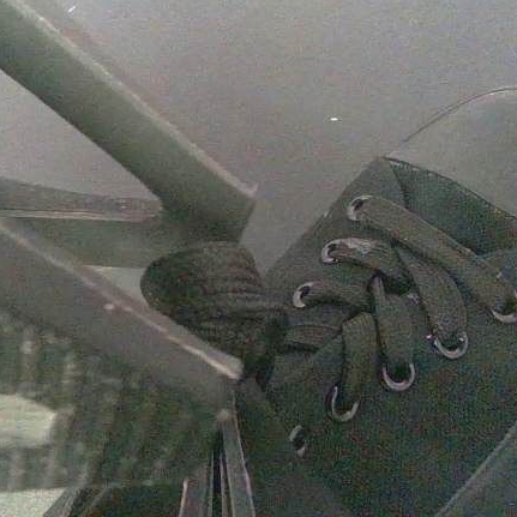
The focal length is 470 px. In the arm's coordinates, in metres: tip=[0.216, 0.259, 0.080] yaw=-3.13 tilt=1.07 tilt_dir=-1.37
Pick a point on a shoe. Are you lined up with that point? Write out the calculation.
Shoe: at (430, 388)
Going straight down, the gripper lands at: (216, 394)
Offset right in the picture ≈ 0.043 m
Offset up in the picture ≈ 0.007 m
Picture right, in the arm's axes = (cos(yaw), sin(yaw)) = (cos(-3.13), sin(-3.13)) = (-1.000, -0.012)
Picture up, in the arm's axes = (-sin(yaw), cos(yaw)) = (0.012, -1.000)
Move = offset right × picture right + offset up × picture up = 0.043 × (-1.000, -0.012) + 0.007 × (0.012, -1.000) = (-0.043, -0.008) m
Goal = tip + move = (0.216, 0.259) + (-0.043, -0.008) = (0.173, 0.251) m
Length of the move = √((-0.043)² + (-0.008)²) = 0.044 m
Lined up (within 0.02 m)? 0.044 ≥ 0.02, so no
